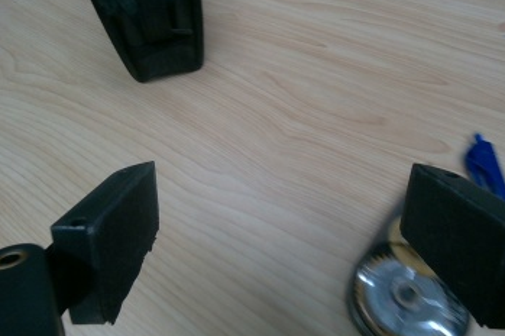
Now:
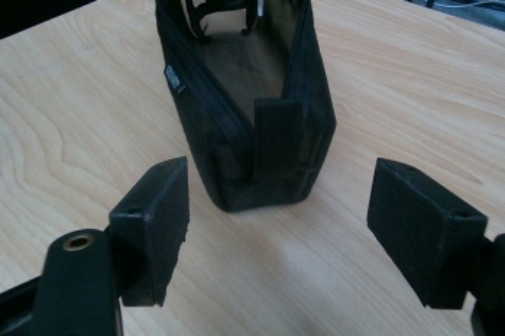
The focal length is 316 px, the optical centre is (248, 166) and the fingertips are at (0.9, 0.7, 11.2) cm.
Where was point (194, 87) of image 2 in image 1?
out of view
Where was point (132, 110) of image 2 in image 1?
[69, 35]
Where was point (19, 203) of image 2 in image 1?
out of view
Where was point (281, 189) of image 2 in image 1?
[177, 59]
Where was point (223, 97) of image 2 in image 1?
out of view
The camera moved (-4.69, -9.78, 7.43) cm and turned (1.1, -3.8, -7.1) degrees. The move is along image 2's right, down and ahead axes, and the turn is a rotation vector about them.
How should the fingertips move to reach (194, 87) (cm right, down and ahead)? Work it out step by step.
In image 1: out of view, so can't triangulate
Depth by eye: about 14.5 cm
Right of the camera = (x - centre x) * depth / focal length = (194 - 248) * 14.5 / 316 = -2.5 cm
Down from the camera = (y - centre y) * depth / focal length = (87 - 166) * 14.5 / 316 = -3.6 cm
From the fingertips = (right, down, depth) - fingertips = (-2.5, -3.6, 14.5) - (0.9, 0.7, 11.2) = (-3.4, -4.3, 3.3) cm
If I closed now, would that point be between the fingertips? no
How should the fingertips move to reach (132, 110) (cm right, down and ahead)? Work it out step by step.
In image 1: (69, 35)
Lens distortion: small
Corrected for the turn = (69, 35) rotated by (-1.1, 3.8, 7.1) degrees = (113, 27)
Disparity in y = 27 - 110 = -83 px
Pixels from centre = 27 - 166 = -139 px
Depth = (focal length * move down - pixels from centre * move ahead) / disparity = (316 * (-9.78) - (-139) * 7.43) / (-83) = (-3090.48 - (-1032.77)) / (-83) = -2057.71 / (-83) = 24.8 cm
Right of the camera = (x - centre x) * depth / focal length = (132 - 248) * 24.8 / 316 = -9.1 cm
Down from the camera = (y - centre y) * depth / focal length = (110 - 166) * 24.8 / 316 = -4.4 cm
From the fingertips = (right, down, depth) - fingertips = (-9.1, -4.4, 24.8) - (0.9, 0.7, 11.2) = (-10.0, -5.1, 13.6) cm
If I closed now, would that point be between the fingertips? no
